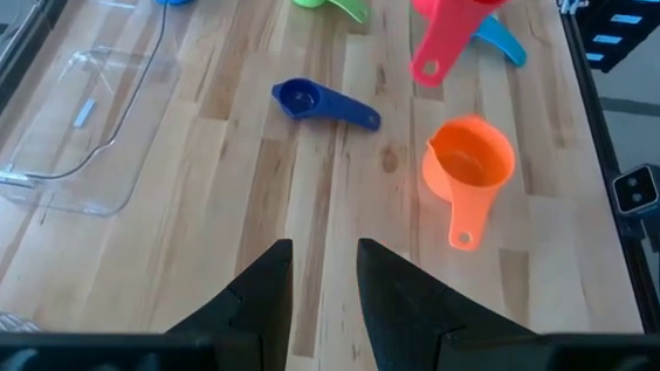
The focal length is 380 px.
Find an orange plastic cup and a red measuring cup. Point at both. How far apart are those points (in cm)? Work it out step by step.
Orange plastic cup: at (471, 158), depth ~ 43.6 cm
Red measuring cup: at (454, 1), depth ~ 25.4 cm
Difference across the image ~ 13.1 cm
Depth difference = 43.6 - 25.4 = 18.2 cm
Straight-line distance = sqrt(difference across the image**2 + depth difference**2) = sqrt(13.1**2 + 18.2**2) = 22.4 cm
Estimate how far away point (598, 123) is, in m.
0.48
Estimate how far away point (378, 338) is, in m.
0.09
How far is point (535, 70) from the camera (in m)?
0.52
